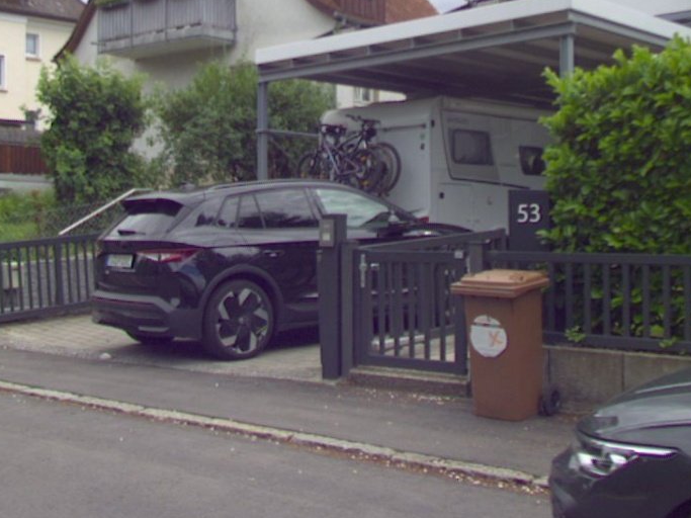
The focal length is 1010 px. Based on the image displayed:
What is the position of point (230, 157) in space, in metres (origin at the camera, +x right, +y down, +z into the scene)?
(-2.02, -1.72, 17.39)

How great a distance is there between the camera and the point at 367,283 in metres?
7.81

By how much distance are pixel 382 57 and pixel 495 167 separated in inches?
108

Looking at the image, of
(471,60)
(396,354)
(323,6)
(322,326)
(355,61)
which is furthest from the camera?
(323,6)

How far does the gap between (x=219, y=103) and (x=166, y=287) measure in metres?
9.47

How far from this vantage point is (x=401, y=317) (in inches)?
303

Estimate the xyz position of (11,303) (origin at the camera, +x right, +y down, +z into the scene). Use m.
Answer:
(-3.99, 0.52, 11.74)

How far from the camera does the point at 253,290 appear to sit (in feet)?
30.3

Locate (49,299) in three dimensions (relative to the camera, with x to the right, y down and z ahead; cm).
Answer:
(-364, 50, 1211)

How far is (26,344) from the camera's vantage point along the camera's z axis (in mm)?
10535

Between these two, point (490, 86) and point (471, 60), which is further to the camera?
point (490, 86)

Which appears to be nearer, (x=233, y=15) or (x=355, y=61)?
(x=355, y=61)

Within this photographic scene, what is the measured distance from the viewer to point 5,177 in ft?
85.9

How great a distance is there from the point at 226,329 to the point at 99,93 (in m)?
8.14

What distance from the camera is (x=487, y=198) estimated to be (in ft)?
47.8

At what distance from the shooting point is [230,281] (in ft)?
30.0

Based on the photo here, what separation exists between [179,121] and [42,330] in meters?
7.15

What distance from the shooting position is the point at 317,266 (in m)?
8.10

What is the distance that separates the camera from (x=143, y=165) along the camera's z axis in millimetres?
16508

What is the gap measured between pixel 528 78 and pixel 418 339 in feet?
26.1

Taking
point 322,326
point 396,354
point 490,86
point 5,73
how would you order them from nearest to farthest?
point 396,354
point 322,326
point 490,86
point 5,73

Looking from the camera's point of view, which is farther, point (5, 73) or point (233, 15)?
point (5, 73)

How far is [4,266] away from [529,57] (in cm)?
782
